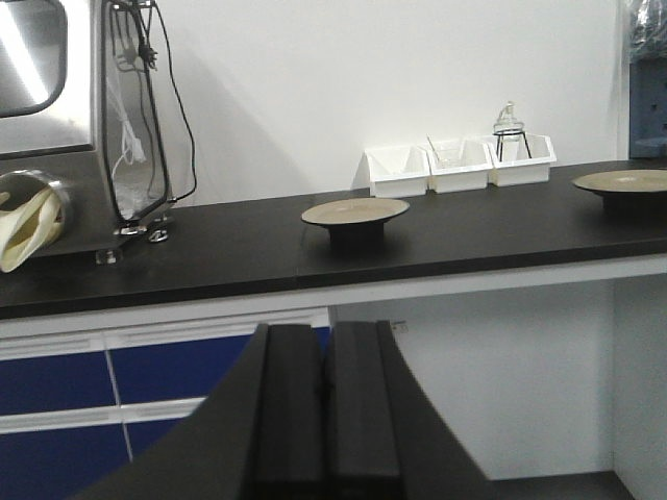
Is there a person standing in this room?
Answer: No, nobody is visible in the photo.
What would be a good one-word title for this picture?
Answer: Workbench
i need the depth for the steel appliance at (63, 116)
(in m) No need to be exact.
Answer: About 1.0 m.
Could you estimate how far point (576, 126) is from the camera in m? No need to be exact.
Answer: About 1.5 m.
Which is nearer to the camera, would you say: point (521, 420) or point (231, 130)?
Answer: Point (521, 420).
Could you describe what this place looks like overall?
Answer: It looks like a lab or workroom with a long black countertop against a plain white wall. A large metal machine with cords hanging beside it stands at the left, and round tan discs on dark bases and a row of white bins sit along the counter. Below are blue drawer fronts and an open space, with the dark fingers of a gripper in the foreground.
